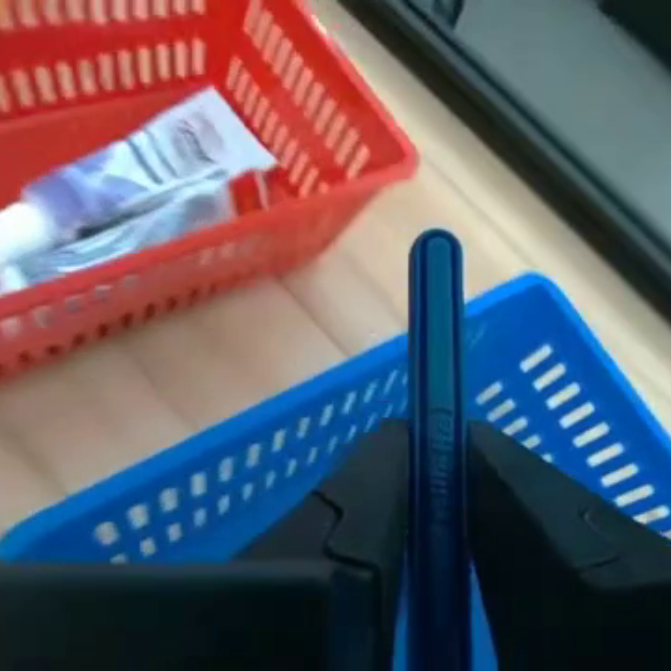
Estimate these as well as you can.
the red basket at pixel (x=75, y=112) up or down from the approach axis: up
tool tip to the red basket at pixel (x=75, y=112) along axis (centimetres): 13.7
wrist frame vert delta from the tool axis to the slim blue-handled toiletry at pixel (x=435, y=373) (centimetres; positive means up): 1.6
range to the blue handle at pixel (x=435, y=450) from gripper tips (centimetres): 1.7
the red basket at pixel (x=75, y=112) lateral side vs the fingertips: left
